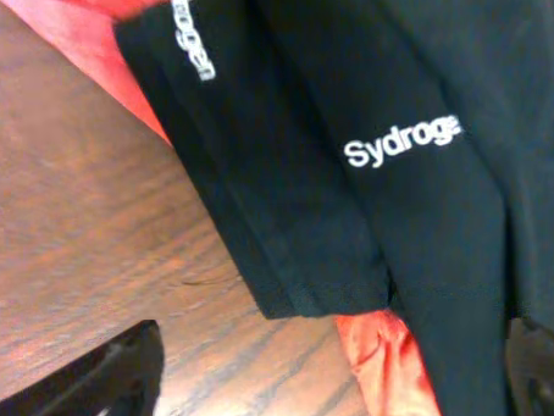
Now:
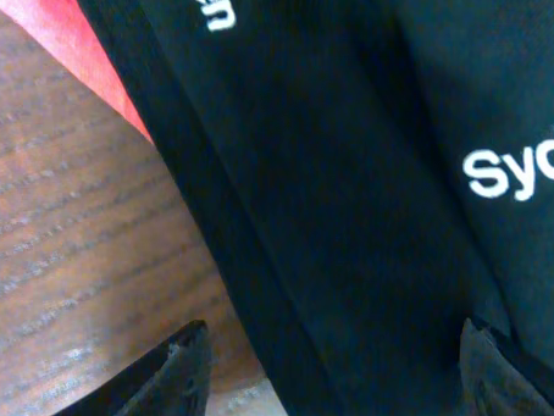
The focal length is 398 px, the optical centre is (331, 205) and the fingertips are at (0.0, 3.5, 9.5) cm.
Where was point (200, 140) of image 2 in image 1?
[198, 142]
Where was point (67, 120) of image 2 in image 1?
[119, 130]
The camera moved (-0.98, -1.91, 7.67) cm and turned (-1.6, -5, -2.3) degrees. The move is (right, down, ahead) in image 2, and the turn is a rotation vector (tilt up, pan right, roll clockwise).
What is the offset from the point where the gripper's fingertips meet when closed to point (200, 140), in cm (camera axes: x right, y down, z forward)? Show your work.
Match in image 1: (198, 142)
Lens distortion: small
With the camera's turn undone = (198, 142) rotated by (1.6, 5, 2.3) degrees = (238, 128)
Parallax in x = 238 - 200 = 38 px
Pixels from centre = 238 - 331 = -93 px
Depth = (focal length · move right - pixels from centre · move ahead) / parallax = (398 · (-0.98) - (-93) · 7.67) / 38 = (-390.04 - (-713.31)) / 38 = 323.27 / 38 = 8.5 cm
Right of the camera = (x - centre x) · depth / focal length = (200 - 331) · 8.5 / 398 = -2.8 cm
Down from the camera = (y - centre y) · depth / focal length = (140 - 205) · 8.5 / 398 = -1.4 cm
Offset = (right, down, depth) - fingertips = (-2.8, -1.4, 8.5) - (0.0, 3.5, 9.5) = (-2.8, -4.9, -1.0) cm
Between the fingers? no
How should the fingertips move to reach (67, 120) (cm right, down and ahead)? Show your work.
Match in image 1: (119, 130)
Lens distortion: small
With the camera's turn undone = (119, 130) rotated by (1.6, 5, 2.3) degrees = (164, 114)
Parallax in x = 164 - 67 = 97 px
Pixels from centre = 164 - 331 = -167 px
Depth = (focal length · move right - pixels from centre · move ahead) / parallax = (398 · (-0.98) - (-167) · 7.67) / 97 = (-390.04 - (-1280.89)) / 97 = 890.85 / 97 = 9.2 cm
Right of the camera = (x - centre x) · depth / focal length = (67 - 331) · 9.2 / 398 = -6.1 cm
Down from the camera = (y - centre y) · depth / focal length = (120 - 205) · 9.2 / 398 = -2.0 cm
Offset = (right, down, depth) - fingertips = (-6.1, -2.0, 9.2) - (0.0, 3.5, 9.5) = (-6.1, -5.5, -0.3) cm
Between the fingers? no
